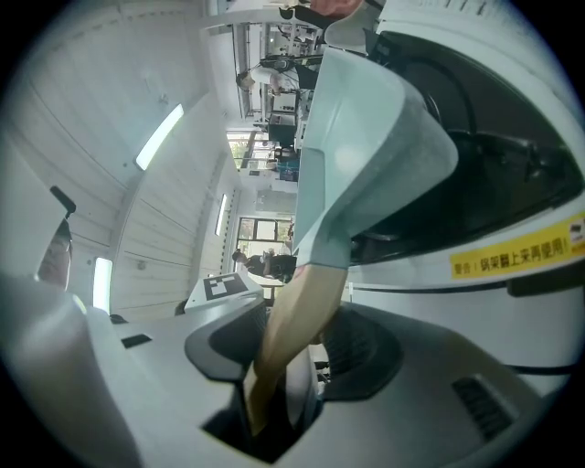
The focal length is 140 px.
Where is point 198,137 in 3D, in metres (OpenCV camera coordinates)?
(-1.996, -2.004, 2.278)

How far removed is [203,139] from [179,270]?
2.851 meters

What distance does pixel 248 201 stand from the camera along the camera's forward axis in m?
4.935

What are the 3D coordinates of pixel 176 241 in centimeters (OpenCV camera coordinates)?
(-215.5, 19.6, 213.7)

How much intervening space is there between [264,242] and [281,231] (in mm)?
782

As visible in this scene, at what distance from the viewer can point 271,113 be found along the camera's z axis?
194.5cm

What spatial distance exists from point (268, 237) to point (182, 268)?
3180 mm

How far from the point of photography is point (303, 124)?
1.780 m

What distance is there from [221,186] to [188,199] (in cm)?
138.0

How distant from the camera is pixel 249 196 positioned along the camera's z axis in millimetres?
4978

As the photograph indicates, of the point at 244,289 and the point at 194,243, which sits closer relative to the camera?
the point at 244,289

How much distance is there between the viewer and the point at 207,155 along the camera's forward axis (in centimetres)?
283.5

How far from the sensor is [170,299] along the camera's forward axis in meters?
1.858

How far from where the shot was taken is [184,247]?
2365 mm

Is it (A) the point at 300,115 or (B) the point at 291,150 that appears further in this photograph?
(B) the point at 291,150

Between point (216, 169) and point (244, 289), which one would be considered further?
point (216, 169)

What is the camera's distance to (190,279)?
2496 mm
